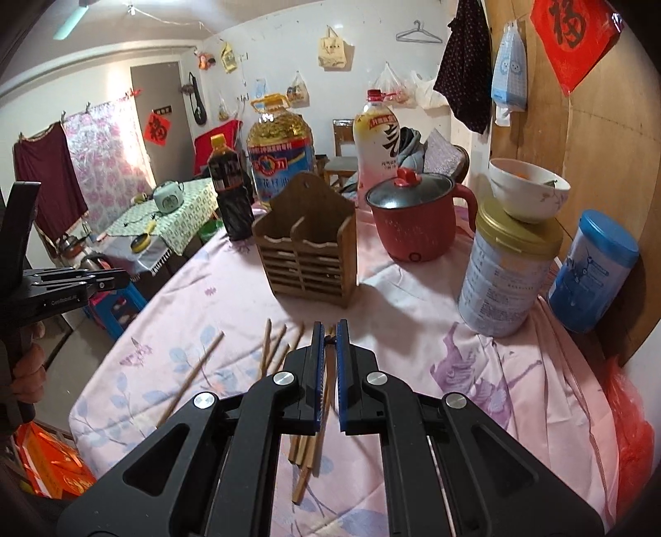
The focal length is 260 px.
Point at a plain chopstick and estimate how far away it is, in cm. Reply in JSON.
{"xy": [193, 374], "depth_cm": 31.9}
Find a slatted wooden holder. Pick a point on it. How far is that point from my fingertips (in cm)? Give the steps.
Where the fingertips would meet: pixel (333, 334), depth ≈ 12.9 cm
Slatted wooden holder: pixel (306, 237), depth ≈ 38.2 cm
Forward = object depth − fingertip depth = 38.2 − 12.9 = 25.3 cm
Right of the fingertips ≈ -3.9 cm
Down from the fingertips ≈ -7.6 cm
Straight-line distance = √(forward² + right² + down²) = √(25.3² + (-3.9)² + (-7.6)²) = 26.7 cm
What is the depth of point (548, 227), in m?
0.229
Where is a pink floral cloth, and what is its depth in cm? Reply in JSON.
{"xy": [531, 379], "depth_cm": 23.2}
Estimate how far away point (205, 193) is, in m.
1.751
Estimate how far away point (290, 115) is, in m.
0.541
